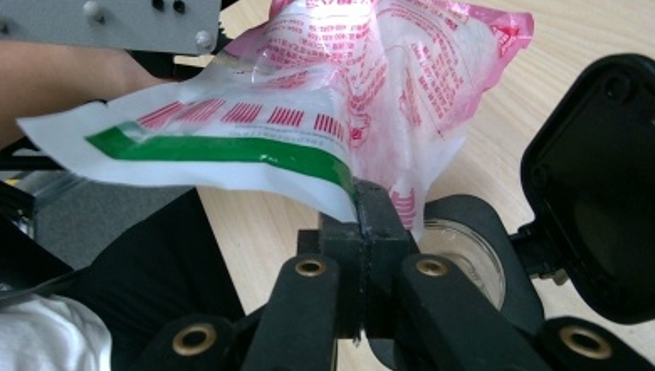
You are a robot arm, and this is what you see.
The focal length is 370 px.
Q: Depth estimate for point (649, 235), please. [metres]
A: Its depth is about 0.113m.
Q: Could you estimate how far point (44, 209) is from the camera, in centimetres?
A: I'd say 132.7cm.
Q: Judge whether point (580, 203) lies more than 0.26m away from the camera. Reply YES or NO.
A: NO
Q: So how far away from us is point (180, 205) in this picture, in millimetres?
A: Maybe 452mm.
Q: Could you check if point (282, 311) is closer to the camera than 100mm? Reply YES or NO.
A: YES
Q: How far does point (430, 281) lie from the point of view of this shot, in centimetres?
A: Roughly 6.8cm.
